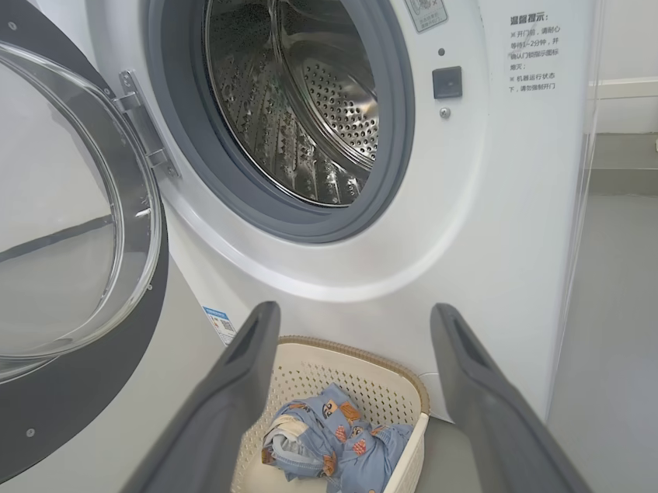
[request] Between point <653, 273> and point <411, 86>, what's closest to the camera?
[reply] Point <411, 86>
[request] Tell me the distance between the camera and point <144, 87>. Roughly is fine.
[reply] 50 cm
[request] What's the distance to point <163, 134> from the camera position? Roughly is fine.
[reply] 53 cm
[request] Tell me which of point <571, 204> and point <290, 354> is more distant from the lens.
[reply] Point <290, 354>
[request] Can you tell how far point <234, 51> is from the camera? Roughly is fine.
[reply] 68 cm
